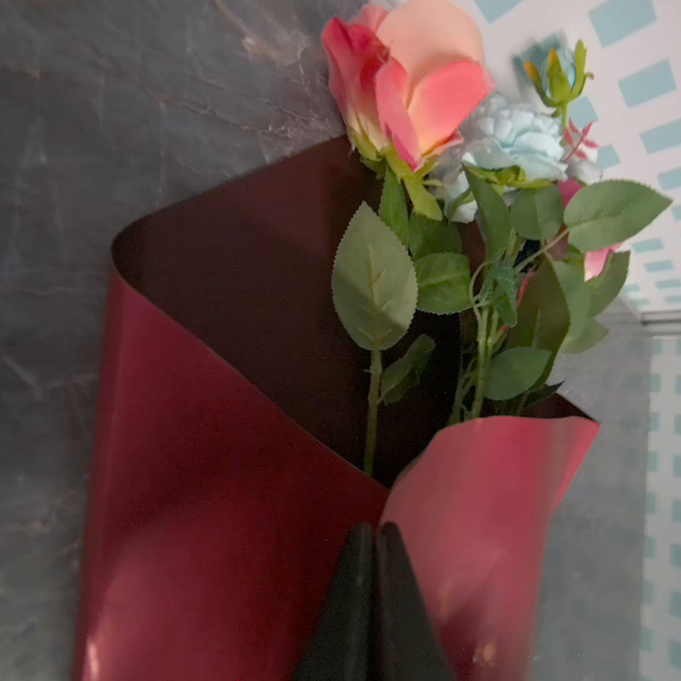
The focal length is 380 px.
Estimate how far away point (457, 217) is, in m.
0.216
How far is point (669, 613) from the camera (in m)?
0.555
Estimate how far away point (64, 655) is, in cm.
11.5
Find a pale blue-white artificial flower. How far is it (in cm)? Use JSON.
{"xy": [511, 135], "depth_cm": 19.9}
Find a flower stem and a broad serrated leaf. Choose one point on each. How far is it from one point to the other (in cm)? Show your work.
Flower stem: pixel (375, 356), depth ≈ 18.1 cm
Broad serrated leaf: pixel (375, 289), depth ≈ 17.3 cm
Offset across the image ≈ 2.9 cm
Depth offset = 18.1 - 17.3 = 0.8 cm
Total distance = √(offset across the image² + depth offset²) = √(2.9² + 0.8²) = 3.0 cm
